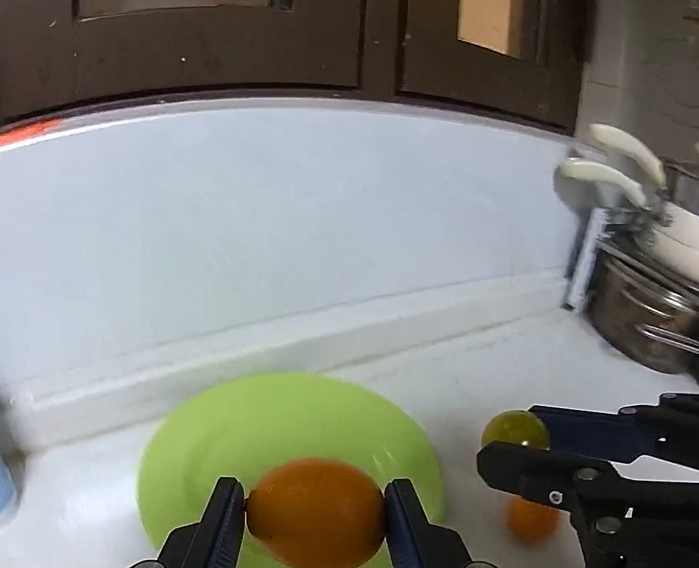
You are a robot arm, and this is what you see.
In camera coordinates, the green plate at [204, 437] has a depth of 12.5 inches.
Out of the spot at [375, 247] and the spot at [48, 556], the one further from the camera is the spot at [375, 247].
When the spot at [585, 502] and the spot at [686, 383] are compared by camera distance, the farther is the spot at [686, 383].
Straight-line distance, the green plate at [204, 437] to the spot at [532, 104]: 22.8 inches.
The spot at [375, 247] and the spot at [48, 556] are 15.0 inches apart.
